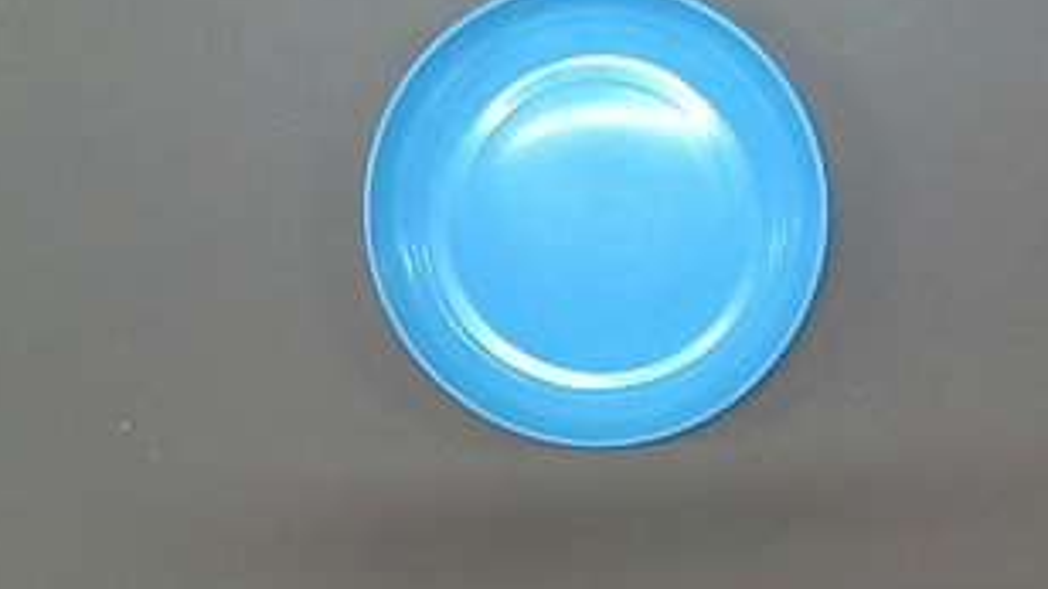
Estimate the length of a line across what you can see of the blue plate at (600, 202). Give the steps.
Physical size ≈ 19.4 cm
Opposite edges: (369, 211), (825, 211)
Size in the image = 825 − 369 = 456 px
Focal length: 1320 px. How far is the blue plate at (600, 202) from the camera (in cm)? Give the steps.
Depth = focal length × physical size / size in the image = 1320 × 19.4 / 456 = 56.2 cm
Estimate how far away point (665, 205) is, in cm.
57.4
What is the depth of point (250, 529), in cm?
60.9
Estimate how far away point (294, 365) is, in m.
0.60
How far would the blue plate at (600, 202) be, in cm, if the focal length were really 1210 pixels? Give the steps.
Depth = focal length × physical size / size in the image = 1210 × 19.4 / 456 = 51.5 cm
